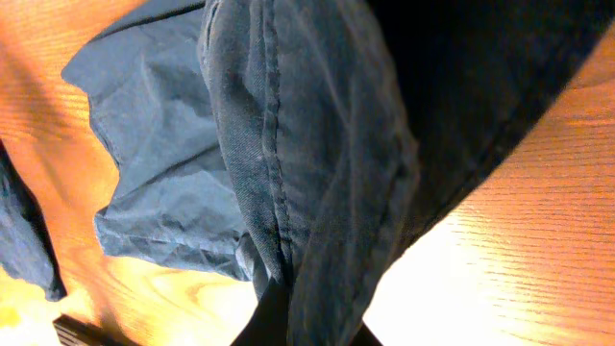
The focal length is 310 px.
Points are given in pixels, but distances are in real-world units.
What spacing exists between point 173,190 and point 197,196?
0.102 feet

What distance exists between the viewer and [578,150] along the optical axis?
192 mm

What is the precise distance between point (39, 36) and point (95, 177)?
0.199 m

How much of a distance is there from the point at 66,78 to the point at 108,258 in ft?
0.933

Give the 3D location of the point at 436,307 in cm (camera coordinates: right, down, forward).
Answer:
(11.4, 11.7, 26.7)

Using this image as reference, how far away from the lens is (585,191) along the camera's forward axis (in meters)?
0.197

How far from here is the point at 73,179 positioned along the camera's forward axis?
0.484 meters

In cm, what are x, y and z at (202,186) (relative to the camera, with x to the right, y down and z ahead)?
(-10.1, 1.5, 30.7)

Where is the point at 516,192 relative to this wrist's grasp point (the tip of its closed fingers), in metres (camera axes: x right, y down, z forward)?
(0.147, -0.020, 0.120)

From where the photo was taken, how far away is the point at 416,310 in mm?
277

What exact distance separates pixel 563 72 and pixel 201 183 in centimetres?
29.0

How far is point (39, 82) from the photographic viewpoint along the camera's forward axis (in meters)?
0.446

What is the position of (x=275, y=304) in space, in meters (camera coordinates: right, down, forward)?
(-0.006, 0.029, 0.069)

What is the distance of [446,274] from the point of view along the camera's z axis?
0.255 metres

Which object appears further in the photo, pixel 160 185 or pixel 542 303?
pixel 160 185

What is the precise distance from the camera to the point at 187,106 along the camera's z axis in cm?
30.4

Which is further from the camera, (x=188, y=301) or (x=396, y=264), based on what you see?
(x=188, y=301)

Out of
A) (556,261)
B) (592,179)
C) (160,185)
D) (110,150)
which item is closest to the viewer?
(592,179)

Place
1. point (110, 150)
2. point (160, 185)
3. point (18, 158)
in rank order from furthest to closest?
point (18, 158) > point (110, 150) > point (160, 185)

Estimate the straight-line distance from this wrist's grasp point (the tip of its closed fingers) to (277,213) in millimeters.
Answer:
24

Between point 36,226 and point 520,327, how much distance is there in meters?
0.745

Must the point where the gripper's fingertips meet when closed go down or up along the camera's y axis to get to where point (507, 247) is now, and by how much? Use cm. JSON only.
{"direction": "down", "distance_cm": 2.1}

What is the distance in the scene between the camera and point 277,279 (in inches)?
3.21

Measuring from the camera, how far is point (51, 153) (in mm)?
491

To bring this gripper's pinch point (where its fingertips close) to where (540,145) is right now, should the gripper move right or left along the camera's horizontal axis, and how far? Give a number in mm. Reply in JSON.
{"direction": "right", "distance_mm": 153}

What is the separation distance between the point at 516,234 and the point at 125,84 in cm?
40.6

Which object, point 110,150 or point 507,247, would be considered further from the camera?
point 110,150
